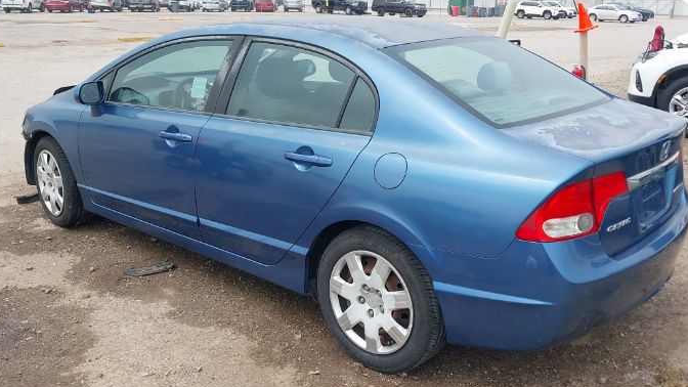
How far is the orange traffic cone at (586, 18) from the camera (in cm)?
724.6
